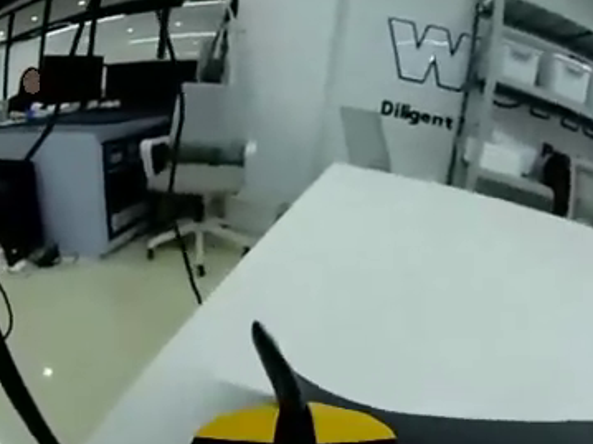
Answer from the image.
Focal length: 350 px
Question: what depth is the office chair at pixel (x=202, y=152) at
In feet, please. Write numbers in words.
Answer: Six feet.

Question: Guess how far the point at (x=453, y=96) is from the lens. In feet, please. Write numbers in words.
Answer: Seven feet.

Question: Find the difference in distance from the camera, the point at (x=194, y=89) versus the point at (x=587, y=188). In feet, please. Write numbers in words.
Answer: Two feet.

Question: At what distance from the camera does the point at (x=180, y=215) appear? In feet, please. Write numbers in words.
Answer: Seven feet.

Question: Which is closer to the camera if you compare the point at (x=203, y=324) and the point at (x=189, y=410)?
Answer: The point at (x=189, y=410).

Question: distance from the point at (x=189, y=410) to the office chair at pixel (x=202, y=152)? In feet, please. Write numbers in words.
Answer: Six feet.

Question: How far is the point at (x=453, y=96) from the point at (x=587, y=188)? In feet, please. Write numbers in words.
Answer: Four feet.

